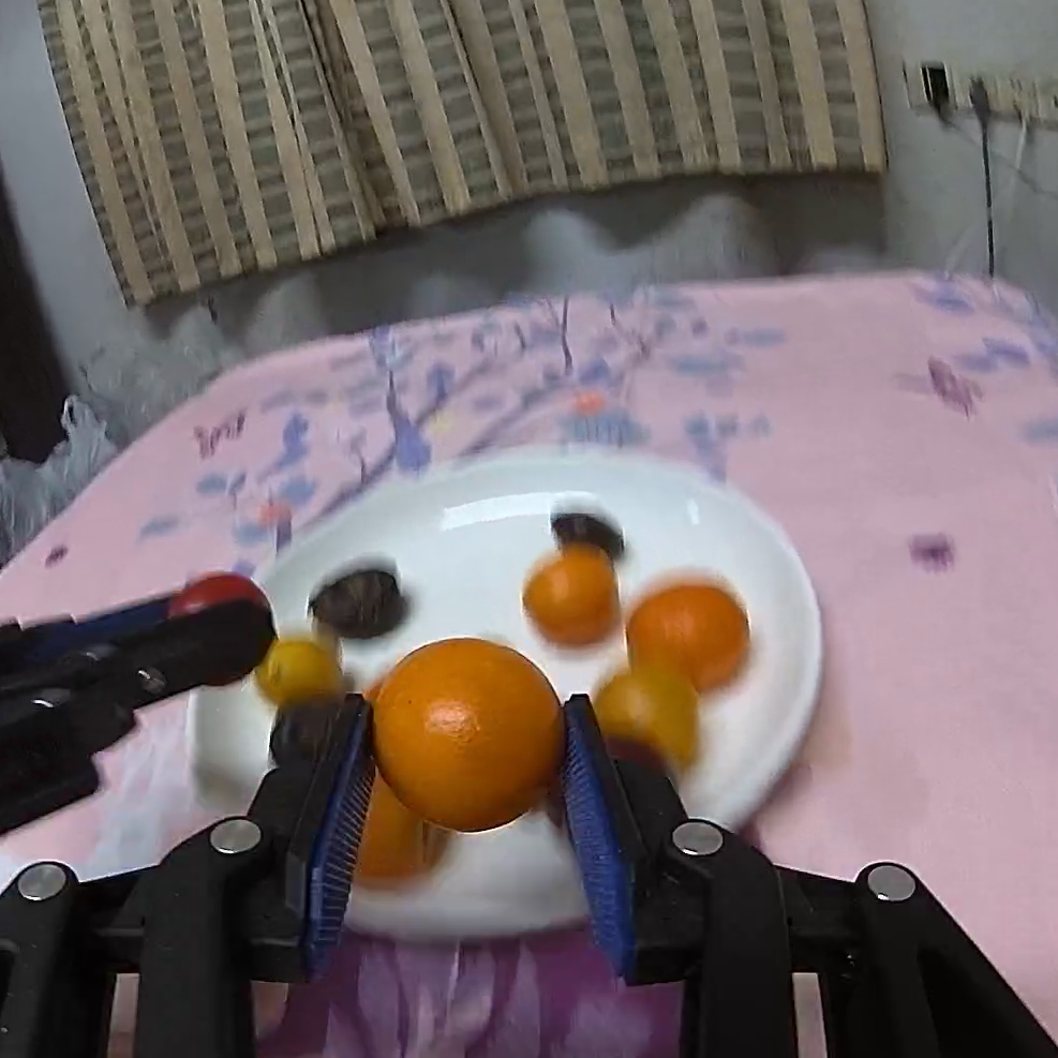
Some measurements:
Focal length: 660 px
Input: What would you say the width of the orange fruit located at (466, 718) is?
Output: 3.1 cm
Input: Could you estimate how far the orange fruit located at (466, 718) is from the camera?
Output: 10.2 cm
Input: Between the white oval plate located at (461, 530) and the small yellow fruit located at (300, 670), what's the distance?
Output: 13.0 cm
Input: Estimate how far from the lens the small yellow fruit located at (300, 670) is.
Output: 24.7 cm
